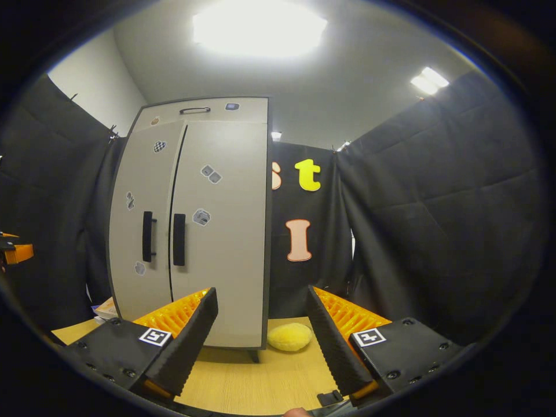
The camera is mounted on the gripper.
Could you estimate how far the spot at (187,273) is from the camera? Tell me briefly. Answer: 46.1 cm.
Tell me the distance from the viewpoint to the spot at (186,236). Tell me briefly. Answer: Approximately 47.9 cm.
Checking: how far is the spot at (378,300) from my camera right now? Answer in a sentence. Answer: I'd estimate 83.8 cm.
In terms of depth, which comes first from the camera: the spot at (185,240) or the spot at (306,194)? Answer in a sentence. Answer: It looks like the spot at (185,240) is nearer.
